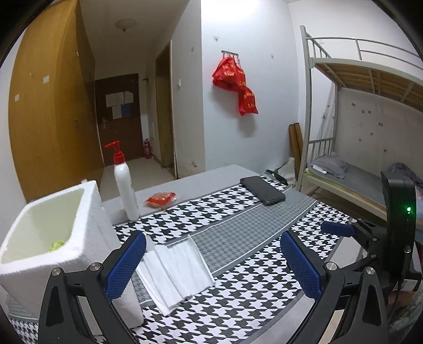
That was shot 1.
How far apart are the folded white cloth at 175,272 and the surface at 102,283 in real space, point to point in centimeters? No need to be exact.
That's roughly 20 centimeters.
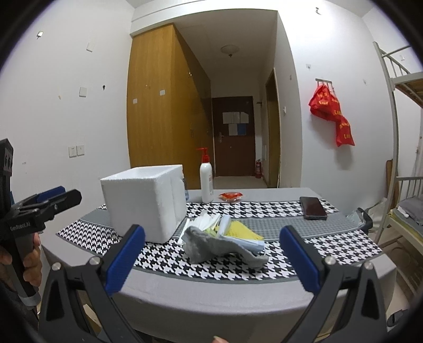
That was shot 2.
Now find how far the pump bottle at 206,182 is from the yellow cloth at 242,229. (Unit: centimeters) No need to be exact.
Straight line: 25 centimeters.
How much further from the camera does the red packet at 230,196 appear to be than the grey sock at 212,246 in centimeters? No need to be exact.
About 32 centimeters further away.
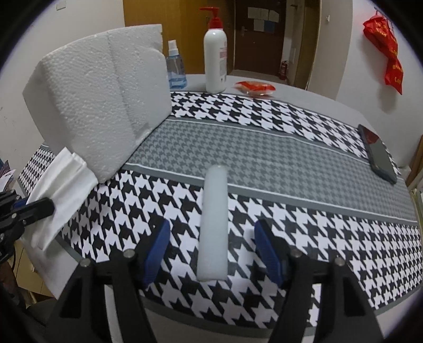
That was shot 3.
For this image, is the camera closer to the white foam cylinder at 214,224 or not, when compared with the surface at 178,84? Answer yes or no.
Yes
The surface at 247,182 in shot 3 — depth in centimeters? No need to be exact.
Estimated at 16 centimeters.
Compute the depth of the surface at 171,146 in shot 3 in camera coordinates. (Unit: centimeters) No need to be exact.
Roughly 20 centimeters from the viewpoint.
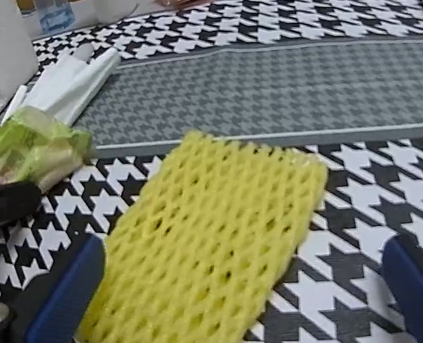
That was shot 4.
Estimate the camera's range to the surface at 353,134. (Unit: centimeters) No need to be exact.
Close to 17 centimeters.
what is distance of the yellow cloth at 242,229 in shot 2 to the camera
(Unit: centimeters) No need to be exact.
Looks like 38 centimeters.
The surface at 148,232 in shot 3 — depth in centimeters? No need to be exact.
13 centimeters, roughly.
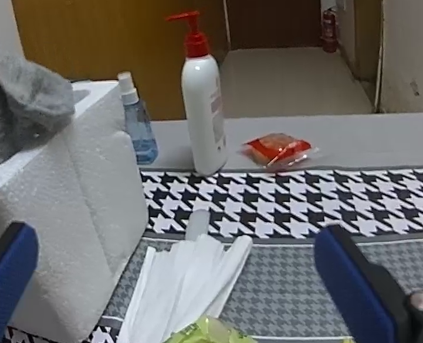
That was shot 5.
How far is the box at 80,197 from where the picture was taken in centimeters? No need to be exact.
Roughly 25 centimeters.
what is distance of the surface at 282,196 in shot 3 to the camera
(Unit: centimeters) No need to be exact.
15 centimeters.
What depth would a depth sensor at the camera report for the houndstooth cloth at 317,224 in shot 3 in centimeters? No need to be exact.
About 13 centimeters from the camera.
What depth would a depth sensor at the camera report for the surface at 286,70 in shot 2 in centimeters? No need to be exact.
That's 137 centimeters.
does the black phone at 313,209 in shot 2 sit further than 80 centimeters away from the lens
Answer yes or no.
No
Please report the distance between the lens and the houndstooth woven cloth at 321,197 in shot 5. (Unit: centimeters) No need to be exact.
It's roughly 39 centimeters from the lens.
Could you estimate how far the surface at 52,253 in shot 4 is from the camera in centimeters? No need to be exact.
It's 16 centimeters away.
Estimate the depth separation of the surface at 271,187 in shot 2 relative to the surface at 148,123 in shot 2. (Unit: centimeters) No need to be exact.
Estimated 138 centimeters.
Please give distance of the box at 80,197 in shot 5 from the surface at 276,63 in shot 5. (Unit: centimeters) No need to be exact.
roughly 331 centimeters
